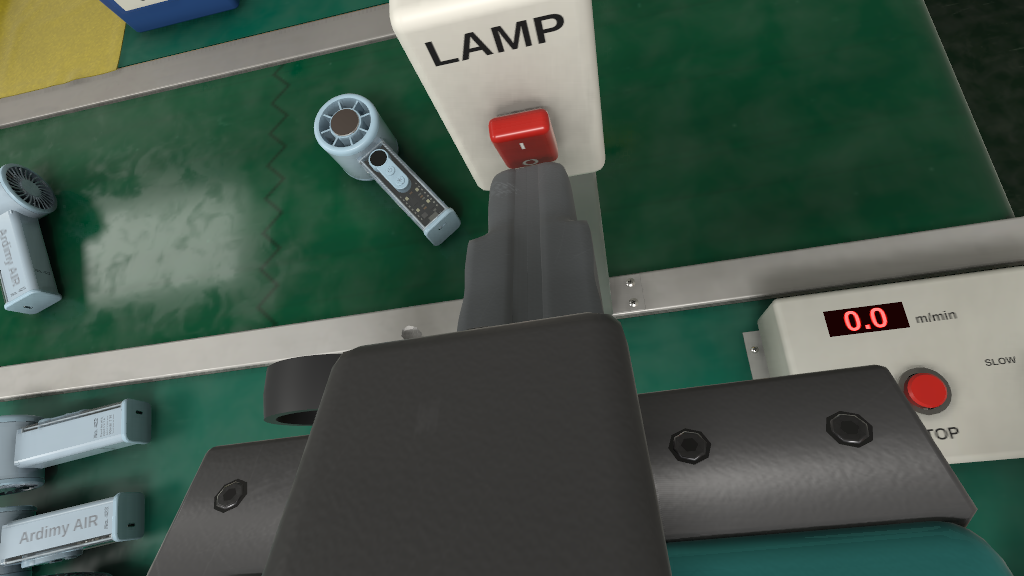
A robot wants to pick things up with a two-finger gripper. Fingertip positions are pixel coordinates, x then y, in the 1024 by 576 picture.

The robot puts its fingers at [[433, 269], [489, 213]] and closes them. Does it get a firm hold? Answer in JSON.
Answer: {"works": false, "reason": "off_balance"}

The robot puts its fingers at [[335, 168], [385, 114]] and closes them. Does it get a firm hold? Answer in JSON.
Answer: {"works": true}

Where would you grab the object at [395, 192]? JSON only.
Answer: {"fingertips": [[370, 192], [411, 153]]}

